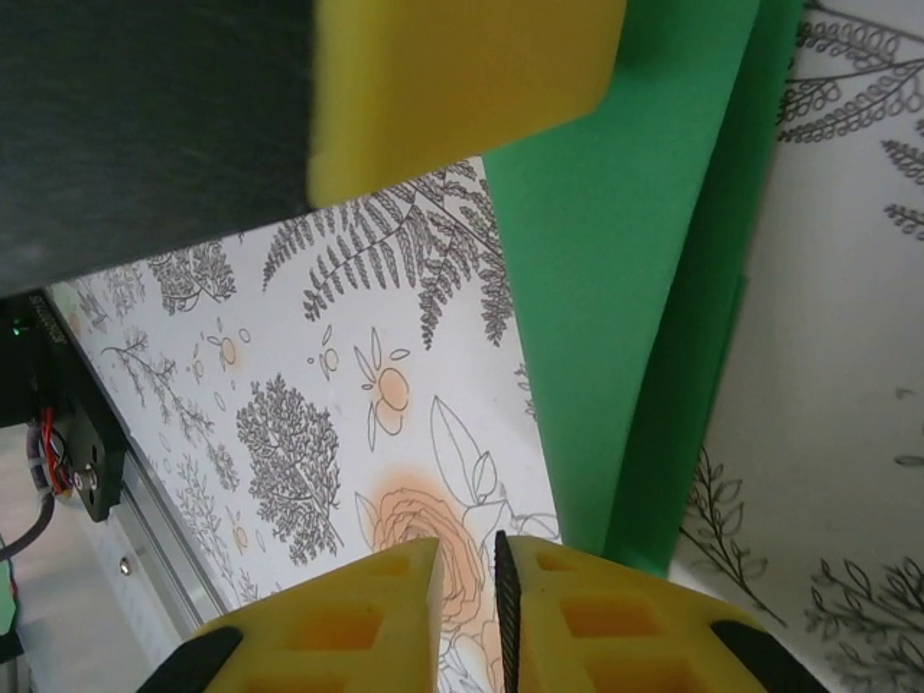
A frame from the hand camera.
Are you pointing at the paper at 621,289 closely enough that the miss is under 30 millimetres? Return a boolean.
false

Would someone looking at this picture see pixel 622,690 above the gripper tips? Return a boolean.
False.

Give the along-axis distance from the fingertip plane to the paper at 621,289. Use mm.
About 14 millimetres.

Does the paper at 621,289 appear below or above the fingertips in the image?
Above.

